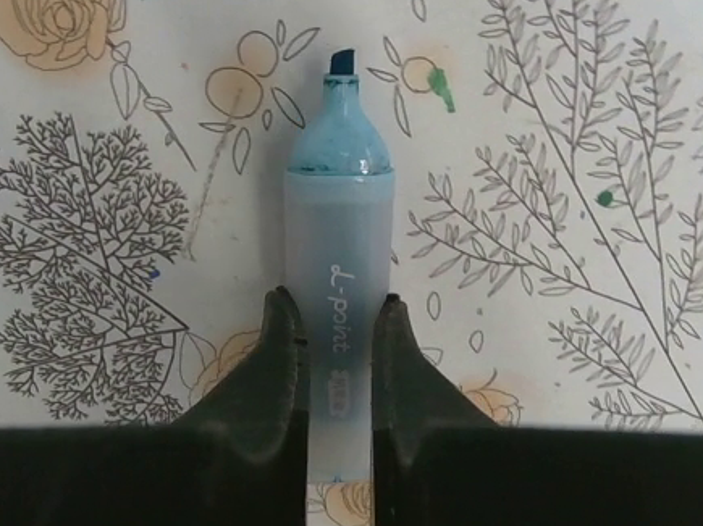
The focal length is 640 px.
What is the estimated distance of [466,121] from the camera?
0.146m

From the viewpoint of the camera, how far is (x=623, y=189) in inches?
6.06

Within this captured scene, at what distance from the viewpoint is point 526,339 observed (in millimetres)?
166

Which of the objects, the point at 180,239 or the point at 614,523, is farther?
the point at 180,239

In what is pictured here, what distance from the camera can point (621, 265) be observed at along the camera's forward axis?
16.1cm

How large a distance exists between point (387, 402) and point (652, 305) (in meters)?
0.107

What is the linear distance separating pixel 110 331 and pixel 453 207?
0.294 feet

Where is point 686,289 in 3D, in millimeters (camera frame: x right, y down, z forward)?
(87, 7, 164)

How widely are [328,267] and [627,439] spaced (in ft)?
0.336

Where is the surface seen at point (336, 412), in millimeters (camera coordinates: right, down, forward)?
(-3, 34, 148)

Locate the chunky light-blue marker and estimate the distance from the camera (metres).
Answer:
[336,225], 0.131 metres

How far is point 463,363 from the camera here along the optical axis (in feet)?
0.549

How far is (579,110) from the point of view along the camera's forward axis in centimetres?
14.7

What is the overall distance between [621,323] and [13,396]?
0.158 meters

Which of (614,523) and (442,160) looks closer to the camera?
(614,523)

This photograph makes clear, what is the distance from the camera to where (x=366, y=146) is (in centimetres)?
12.8

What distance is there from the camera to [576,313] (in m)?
0.165
